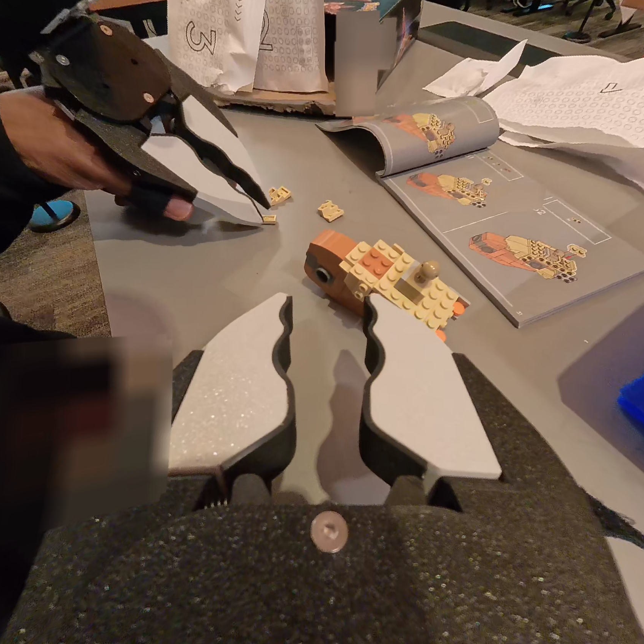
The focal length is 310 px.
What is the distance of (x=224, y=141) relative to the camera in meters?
0.238

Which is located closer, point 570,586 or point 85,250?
point 570,586

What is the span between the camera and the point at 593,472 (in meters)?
0.149

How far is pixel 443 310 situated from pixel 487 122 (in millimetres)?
239

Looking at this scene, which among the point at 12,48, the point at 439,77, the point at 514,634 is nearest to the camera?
the point at 514,634

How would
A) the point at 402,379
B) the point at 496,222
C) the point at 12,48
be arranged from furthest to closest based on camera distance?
the point at 496,222 → the point at 12,48 → the point at 402,379

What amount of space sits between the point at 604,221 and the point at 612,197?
0.127ft

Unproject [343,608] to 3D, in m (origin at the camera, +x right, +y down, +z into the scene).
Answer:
(0.003, 0.039, 0.042)

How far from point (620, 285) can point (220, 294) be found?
0.286m

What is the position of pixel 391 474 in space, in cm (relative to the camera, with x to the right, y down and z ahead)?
(1.6, 3.6, 7.2)

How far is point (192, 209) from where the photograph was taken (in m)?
0.239

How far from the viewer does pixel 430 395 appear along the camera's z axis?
7.9cm

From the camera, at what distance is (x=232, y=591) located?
0.143ft

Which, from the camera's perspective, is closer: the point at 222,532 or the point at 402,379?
the point at 222,532

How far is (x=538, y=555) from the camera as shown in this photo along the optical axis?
50mm

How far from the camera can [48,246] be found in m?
1.551

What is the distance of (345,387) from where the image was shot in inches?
7.14

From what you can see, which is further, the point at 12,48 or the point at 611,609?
the point at 12,48

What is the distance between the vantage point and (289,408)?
0.248ft

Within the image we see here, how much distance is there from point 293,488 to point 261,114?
0.430 meters

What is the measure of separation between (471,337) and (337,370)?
0.089 meters

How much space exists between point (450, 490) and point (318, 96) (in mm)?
492

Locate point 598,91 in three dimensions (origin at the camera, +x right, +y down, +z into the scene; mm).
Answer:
(275, -229, 299)
